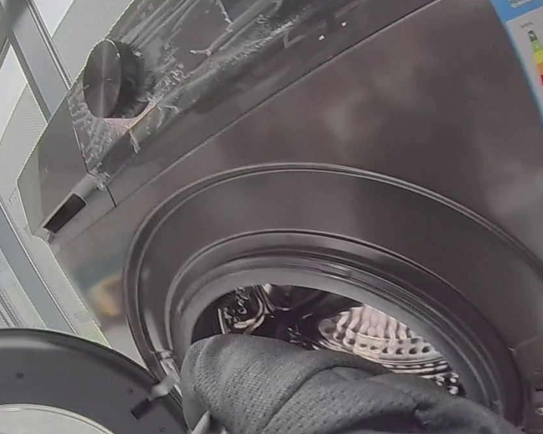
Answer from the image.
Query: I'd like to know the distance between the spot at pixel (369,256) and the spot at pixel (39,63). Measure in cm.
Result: 168.9 centimetres
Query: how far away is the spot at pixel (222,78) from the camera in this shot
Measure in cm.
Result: 19.3 centimetres
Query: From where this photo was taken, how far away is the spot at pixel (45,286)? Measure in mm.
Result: 2205 millimetres
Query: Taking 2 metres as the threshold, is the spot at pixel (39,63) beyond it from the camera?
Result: no
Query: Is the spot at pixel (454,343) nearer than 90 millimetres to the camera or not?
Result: no
